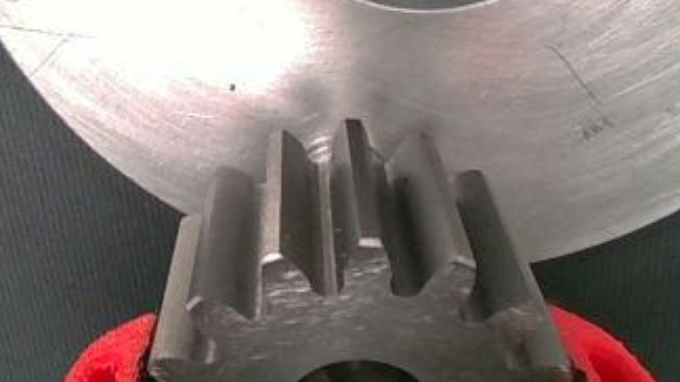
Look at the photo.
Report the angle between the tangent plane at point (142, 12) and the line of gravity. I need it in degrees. approximately 89 deg
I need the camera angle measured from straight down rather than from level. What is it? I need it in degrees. approximately 28 deg
